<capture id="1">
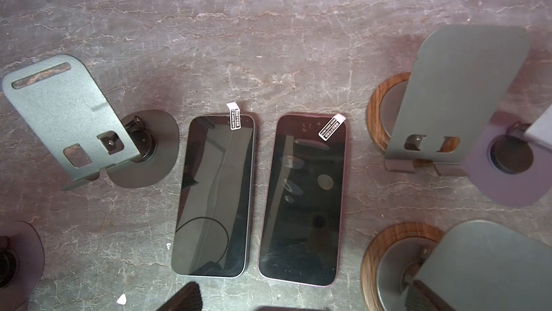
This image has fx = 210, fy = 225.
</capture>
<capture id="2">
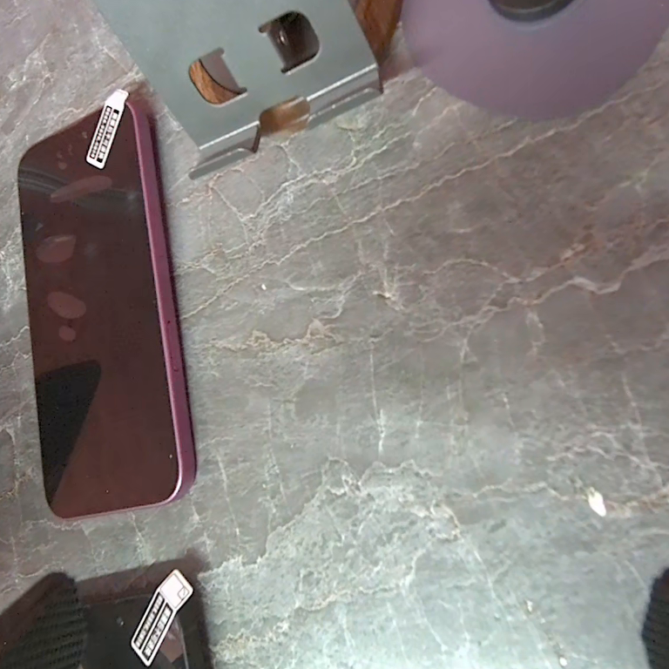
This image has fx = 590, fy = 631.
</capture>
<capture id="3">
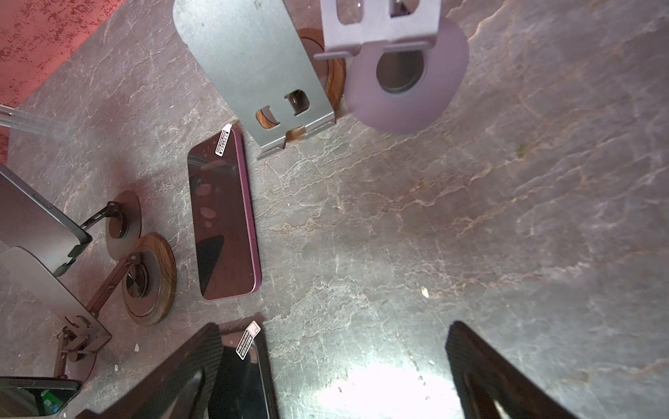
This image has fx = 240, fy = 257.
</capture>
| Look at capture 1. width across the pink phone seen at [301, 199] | 6.9 centimetres |
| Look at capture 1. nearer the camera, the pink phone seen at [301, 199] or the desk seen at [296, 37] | the pink phone |
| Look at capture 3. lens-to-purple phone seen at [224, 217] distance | 22.1 centimetres |
